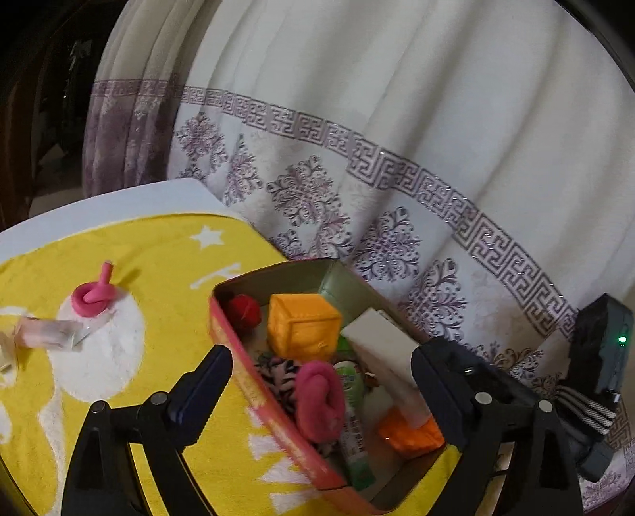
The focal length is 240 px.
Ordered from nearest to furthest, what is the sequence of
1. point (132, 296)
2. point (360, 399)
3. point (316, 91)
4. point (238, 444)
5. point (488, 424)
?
point (488, 424) < point (238, 444) < point (360, 399) < point (132, 296) < point (316, 91)

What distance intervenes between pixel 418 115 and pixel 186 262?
34.9cm

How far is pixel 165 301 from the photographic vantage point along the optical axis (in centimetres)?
24.0

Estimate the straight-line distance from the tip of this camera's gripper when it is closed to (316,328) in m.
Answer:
0.084

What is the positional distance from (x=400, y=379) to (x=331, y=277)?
180 millimetres

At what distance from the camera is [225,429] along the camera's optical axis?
16.6cm

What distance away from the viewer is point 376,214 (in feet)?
1.015

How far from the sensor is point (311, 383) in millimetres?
154

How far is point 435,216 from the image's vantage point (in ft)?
1.052

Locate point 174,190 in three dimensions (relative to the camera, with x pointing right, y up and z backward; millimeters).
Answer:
(-323, 195, -439)

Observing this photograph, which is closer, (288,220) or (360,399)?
(360,399)

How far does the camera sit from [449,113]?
23.0 centimetres

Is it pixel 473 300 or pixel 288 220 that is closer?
pixel 473 300

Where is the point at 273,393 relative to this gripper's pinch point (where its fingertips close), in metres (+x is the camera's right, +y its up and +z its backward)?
(-0.037, -0.053, -0.041)

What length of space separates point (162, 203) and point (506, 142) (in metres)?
0.570

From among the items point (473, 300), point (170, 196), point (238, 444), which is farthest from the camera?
point (170, 196)

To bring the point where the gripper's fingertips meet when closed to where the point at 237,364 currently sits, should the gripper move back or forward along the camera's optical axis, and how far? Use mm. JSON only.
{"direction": "forward", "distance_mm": 56}

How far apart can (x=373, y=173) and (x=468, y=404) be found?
0.256 metres

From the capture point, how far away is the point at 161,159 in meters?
0.535

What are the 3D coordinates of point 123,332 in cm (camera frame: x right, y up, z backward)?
(-20.7, -5.5, -18.9)

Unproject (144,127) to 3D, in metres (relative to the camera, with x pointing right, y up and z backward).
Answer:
(-0.458, 0.393, -0.412)

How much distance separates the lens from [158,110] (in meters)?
0.410

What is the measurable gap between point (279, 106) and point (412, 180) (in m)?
0.236

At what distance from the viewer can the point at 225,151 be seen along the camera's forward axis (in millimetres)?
441

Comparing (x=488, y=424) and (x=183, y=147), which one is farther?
(x=183, y=147)

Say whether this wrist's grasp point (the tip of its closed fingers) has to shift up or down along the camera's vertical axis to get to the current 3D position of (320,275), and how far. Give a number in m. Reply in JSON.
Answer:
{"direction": "up", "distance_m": 0.041}

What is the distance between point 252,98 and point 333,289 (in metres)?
0.354
